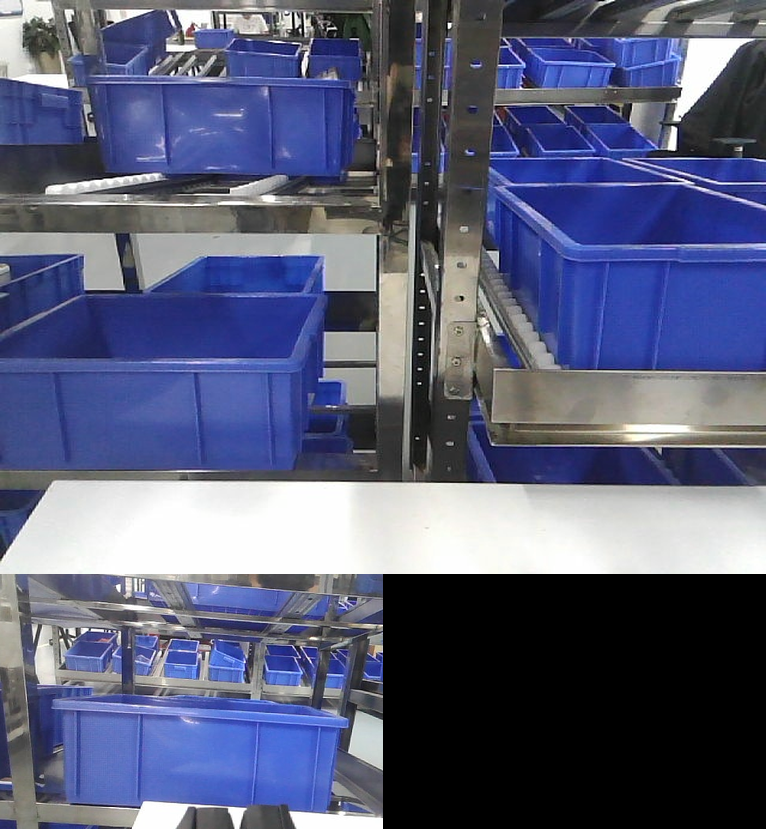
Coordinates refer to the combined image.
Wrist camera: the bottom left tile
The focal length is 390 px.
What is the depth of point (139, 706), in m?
0.603
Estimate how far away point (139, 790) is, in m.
0.631
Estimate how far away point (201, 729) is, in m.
0.609
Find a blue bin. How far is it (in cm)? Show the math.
Location: (198, 755)
Opposite edges: (64, 748), (336, 756)
Apparent size = √((336 − 64)² + (756 − 748)²) = 272 px
True size ≈ 43.6 cm
Depth = focal length × true size / apparent size = 390 × 43.6 / 272 = 62.5 cm
